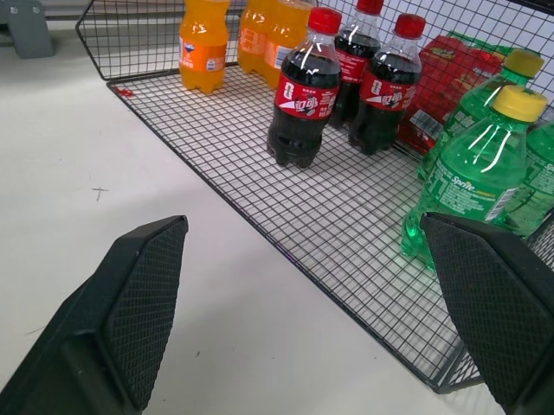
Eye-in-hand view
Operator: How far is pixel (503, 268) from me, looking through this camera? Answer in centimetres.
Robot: Depth: 6.8 centimetres.
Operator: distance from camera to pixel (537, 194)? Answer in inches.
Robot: The camera is 13.1 inches from pixel (537, 194).
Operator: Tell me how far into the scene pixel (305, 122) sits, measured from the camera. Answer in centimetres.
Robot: Close to 34.6 centimetres.
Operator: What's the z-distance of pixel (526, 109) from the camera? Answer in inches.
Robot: Around 8.9 inches.
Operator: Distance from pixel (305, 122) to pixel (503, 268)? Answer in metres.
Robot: That's roughly 0.296 metres.
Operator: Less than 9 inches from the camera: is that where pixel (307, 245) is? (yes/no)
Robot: No.
